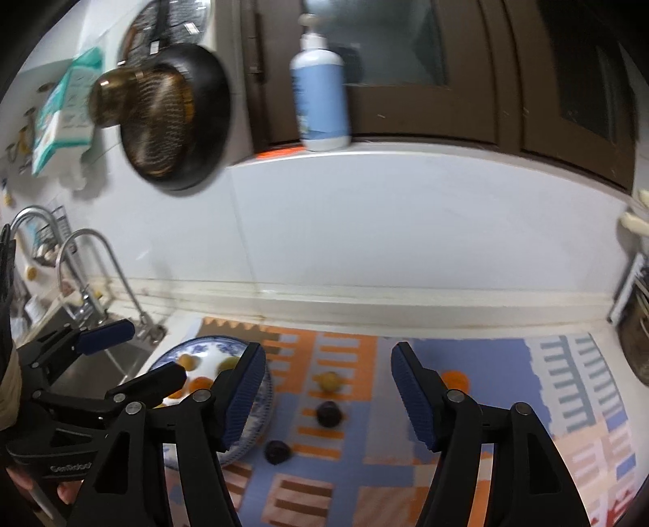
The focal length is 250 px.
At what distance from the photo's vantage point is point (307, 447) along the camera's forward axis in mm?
223

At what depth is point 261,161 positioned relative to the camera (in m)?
0.28

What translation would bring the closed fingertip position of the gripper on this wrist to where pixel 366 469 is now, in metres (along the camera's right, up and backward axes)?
(0.037, -0.155, -0.067)

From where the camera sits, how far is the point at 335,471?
0.20 meters

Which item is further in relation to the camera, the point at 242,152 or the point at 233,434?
the point at 242,152

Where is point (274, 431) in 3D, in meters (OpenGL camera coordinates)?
(-0.061, -0.172, -0.241)

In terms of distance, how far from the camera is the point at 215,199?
1.042 feet

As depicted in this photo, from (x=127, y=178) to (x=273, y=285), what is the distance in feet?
1.13

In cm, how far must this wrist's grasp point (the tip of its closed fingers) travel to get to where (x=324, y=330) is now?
24.4

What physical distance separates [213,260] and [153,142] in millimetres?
217

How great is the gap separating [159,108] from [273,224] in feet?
0.76

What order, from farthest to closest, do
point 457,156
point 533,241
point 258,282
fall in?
point 258,282, point 533,241, point 457,156

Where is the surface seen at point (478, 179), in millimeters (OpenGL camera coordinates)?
(176, 117, -239)

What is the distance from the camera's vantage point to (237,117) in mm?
279

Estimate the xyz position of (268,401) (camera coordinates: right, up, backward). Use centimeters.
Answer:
(-7.0, -14.3, -26.2)

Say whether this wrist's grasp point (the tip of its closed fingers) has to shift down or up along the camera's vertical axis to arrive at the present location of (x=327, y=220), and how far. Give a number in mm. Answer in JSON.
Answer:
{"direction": "up", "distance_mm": 110}

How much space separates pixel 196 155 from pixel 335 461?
38.5 cm

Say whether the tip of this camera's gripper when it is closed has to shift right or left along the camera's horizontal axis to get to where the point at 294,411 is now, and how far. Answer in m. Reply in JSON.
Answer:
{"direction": "left", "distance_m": 0.041}

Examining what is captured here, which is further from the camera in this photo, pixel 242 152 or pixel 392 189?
pixel 242 152

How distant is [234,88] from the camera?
0.23m

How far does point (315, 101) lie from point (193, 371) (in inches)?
15.43

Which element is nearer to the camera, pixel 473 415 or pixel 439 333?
pixel 473 415

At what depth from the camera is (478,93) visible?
22.3 centimetres

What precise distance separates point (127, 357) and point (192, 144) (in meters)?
0.41

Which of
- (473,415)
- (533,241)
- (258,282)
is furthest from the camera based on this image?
(258,282)

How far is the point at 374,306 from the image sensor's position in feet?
1.16

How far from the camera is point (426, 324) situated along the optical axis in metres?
0.35
